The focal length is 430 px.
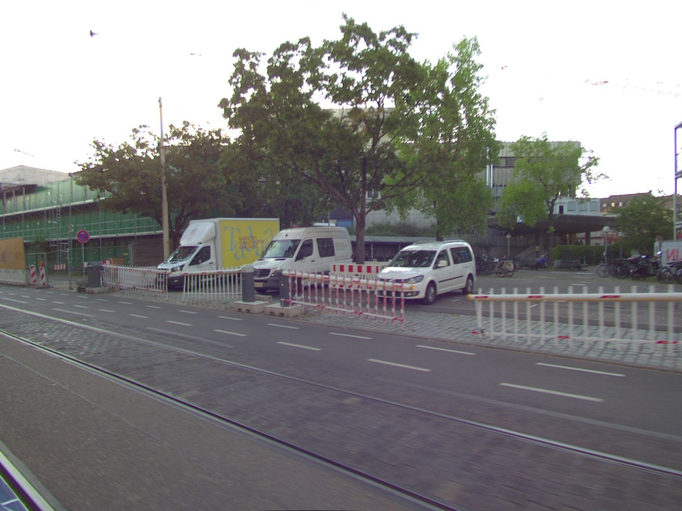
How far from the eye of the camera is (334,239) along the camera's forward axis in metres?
18.4

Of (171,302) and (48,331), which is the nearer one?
(48,331)

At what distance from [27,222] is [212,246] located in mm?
34690

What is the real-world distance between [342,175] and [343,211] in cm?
158

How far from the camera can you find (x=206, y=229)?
19958mm

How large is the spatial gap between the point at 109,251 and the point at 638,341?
118 feet

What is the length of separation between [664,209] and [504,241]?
58.8 feet

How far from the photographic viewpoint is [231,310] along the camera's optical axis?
13.1 metres

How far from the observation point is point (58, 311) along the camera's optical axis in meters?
12.4

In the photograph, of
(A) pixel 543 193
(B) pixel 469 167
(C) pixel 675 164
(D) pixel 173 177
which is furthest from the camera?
(A) pixel 543 193

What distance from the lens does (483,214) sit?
2846cm

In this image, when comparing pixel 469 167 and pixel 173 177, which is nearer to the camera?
pixel 469 167

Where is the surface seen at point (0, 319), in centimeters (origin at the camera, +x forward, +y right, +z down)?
(1048, -885, 161)

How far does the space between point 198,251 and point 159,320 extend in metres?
9.37

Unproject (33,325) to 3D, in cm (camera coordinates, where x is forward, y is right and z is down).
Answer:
(950, -719, 159)

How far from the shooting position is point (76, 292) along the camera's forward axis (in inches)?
817

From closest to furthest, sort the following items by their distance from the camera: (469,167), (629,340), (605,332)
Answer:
(629,340)
(605,332)
(469,167)

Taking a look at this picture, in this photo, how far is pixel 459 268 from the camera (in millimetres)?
14407

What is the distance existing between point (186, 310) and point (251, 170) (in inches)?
247

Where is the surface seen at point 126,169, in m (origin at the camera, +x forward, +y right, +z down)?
(20.77, -10.82, -4.22)

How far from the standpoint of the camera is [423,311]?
12.1 metres

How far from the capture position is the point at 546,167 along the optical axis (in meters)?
35.0

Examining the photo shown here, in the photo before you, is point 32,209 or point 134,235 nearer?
point 134,235
